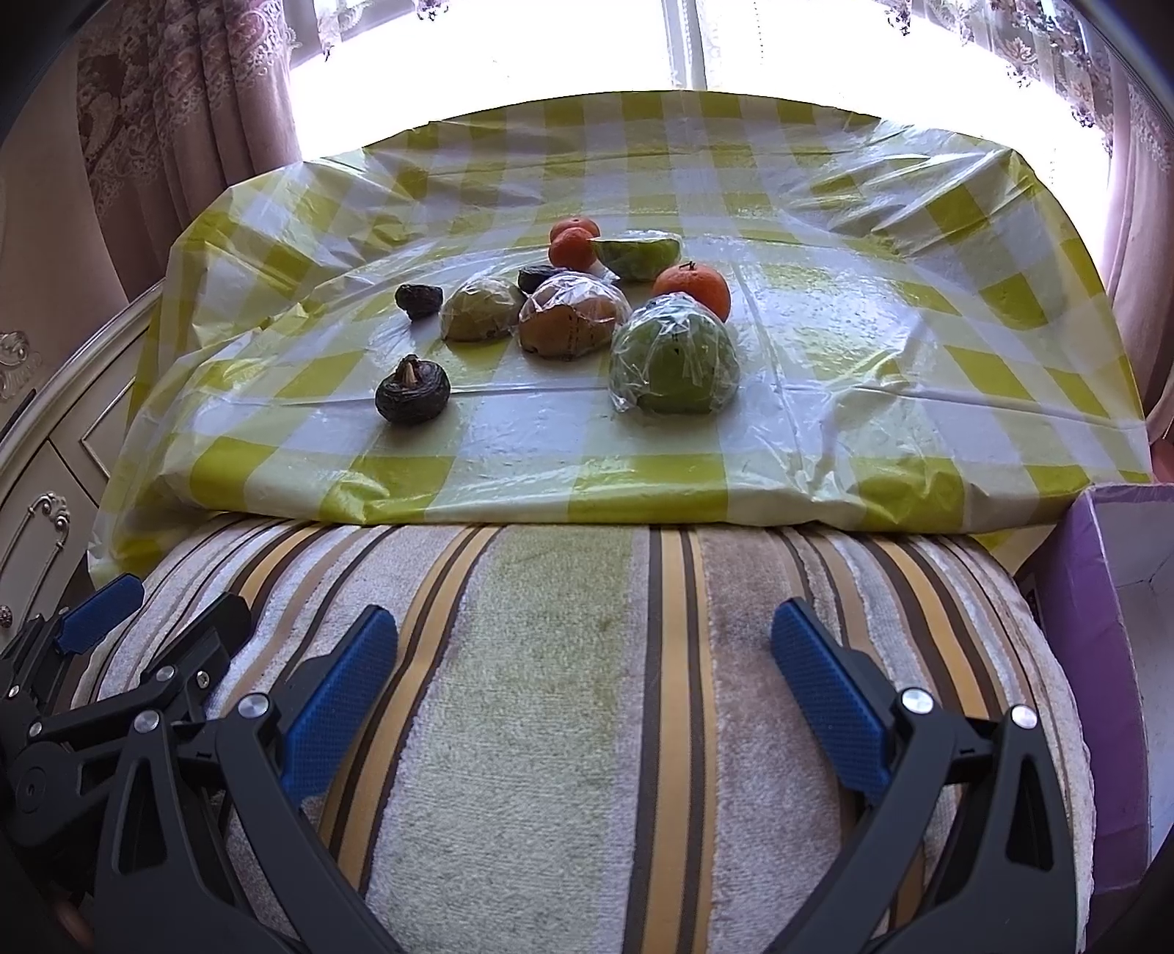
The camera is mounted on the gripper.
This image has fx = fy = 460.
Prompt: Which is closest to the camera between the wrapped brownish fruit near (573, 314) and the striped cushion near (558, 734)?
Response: the striped cushion

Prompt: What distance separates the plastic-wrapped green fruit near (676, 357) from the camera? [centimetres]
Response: 18.4 centimetres

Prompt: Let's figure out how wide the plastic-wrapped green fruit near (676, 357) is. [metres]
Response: 0.057 metres

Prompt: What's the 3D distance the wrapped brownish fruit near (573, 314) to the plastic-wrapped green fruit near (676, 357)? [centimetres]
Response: 7.1 centimetres

